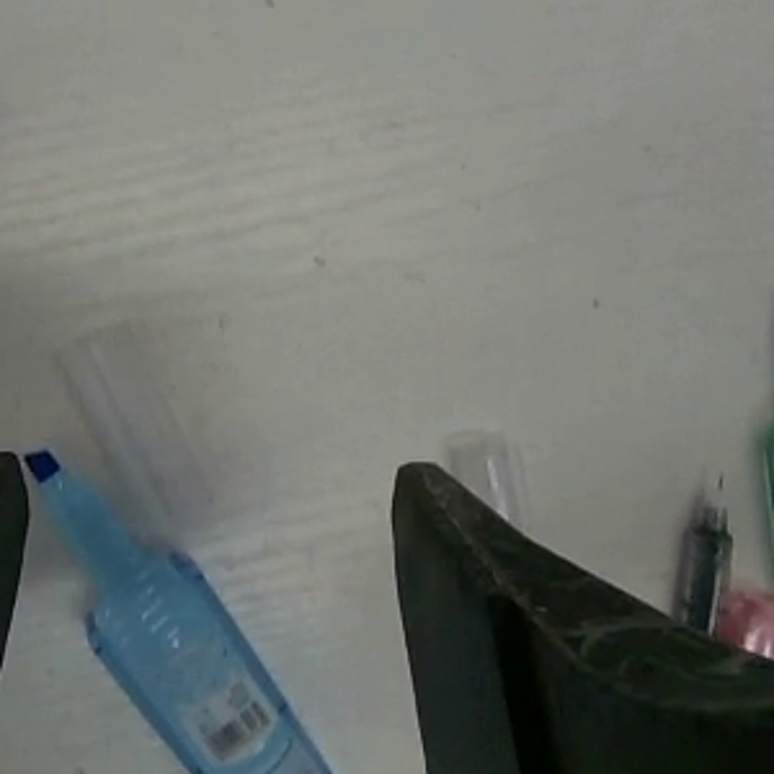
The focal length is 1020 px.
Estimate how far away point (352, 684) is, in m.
0.226
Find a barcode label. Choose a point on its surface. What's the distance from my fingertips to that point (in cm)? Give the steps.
Where the fingertips would meet: pixel (204, 482), depth ≈ 14.9 cm
Barcode label: pixel (236, 721), depth ≈ 20.6 cm
Ahead = object depth - fingertip depth = 20.6 - 14.9 = 5.7 cm
Right of the fingertips ≈ 0.4 cm
Down from the fingertips ≈ 5.5 cm
Distance = sqrt(ahead^2 + right^2 + down^2) = sqrt(5.7^2 + 0.4^2 + 5.5^2) = 7.9 cm
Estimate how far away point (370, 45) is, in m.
0.218
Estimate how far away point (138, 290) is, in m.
0.210
